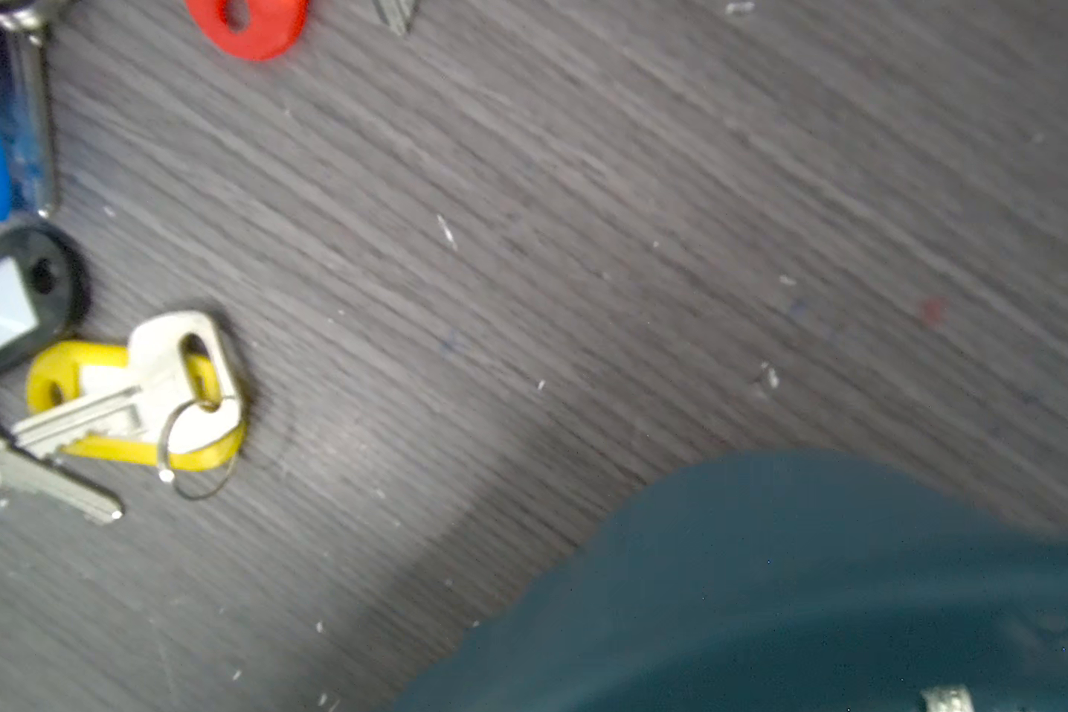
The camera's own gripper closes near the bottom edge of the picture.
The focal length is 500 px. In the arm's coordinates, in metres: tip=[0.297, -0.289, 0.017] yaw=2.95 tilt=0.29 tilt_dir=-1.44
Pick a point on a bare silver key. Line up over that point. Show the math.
Bare silver key: pixel (125, 411)
Going straight down, the gripper lands at: (572, 679)
Error right in the image ≈ -0.088 m
Error up in the image ≈ 0.051 m
Image right, in the arm's axes = (cos(yaw), sin(yaw)) = (cos(2.95), sin(2.95)) = (-0.982, 0.190)
Image up, in the arm's axes = (-sin(yaw), cos(yaw)) = (-0.190, -0.982)
Move = error right × image right + error up × image up = -0.088 × (-0.982, 0.190) + 0.051 × (-0.190, -0.982) = (0.077, -0.067) m
Goal = tip + move = (0.297, -0.289) + (0.077, -0.067) = (0.374, -0.356) m
Distance to move = √(0.077² + (-0.067)²) = 0.102 m
Lined up to begin with (within 0.02 m)? 0.102 ≥ 0.02, so no
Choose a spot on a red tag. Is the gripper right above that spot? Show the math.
Red tag: pixel (249, 17)
Going straight down, the gripper lands at: (572, 679)
Error right in the image ≈ -0.054 m
Error up in the image ≈ 0.114 m
Image right, in the arm's axes = (cos(yaw), sin(yaw)) = (cos(2.95), sin(2.95)) = (-0.982, 0.190)
Image up, in the arm's axes = (-sin(yaw), cos(yaw)) = (-0.190, -0.982)
Move = error right × image right + error up × image up = -0.054 × (-0.982, 0.190) + 0.114 × (-0.190, -0.982) = (0.031, -0.122) m
Goal = tip + move = (0.297, -0.289) + (0.031, -0.122) = (0.328, -0.411) m
Distance to move = √(0.031² + (-0.122)²) = 0.126 m
Lined up (within 0.02 m)? 0.126 ≥ 0.02, so no
